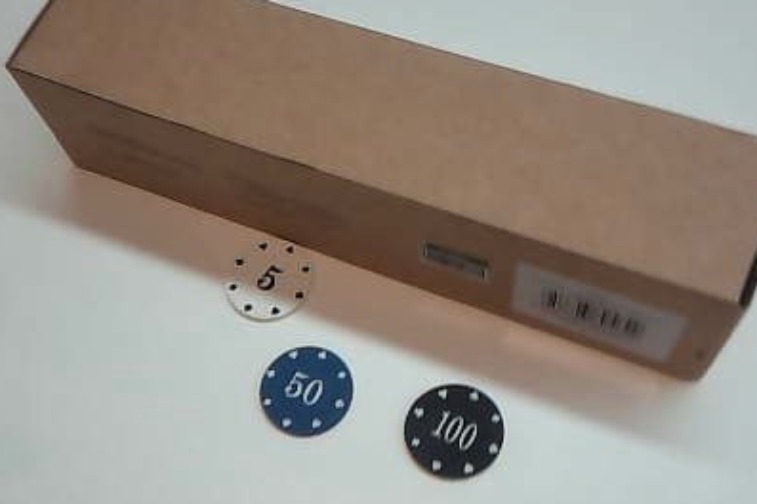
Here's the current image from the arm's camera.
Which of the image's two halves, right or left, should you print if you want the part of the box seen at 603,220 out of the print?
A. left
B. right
A
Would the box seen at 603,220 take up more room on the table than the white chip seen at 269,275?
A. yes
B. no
A
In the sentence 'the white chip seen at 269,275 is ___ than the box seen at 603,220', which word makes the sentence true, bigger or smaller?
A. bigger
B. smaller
B
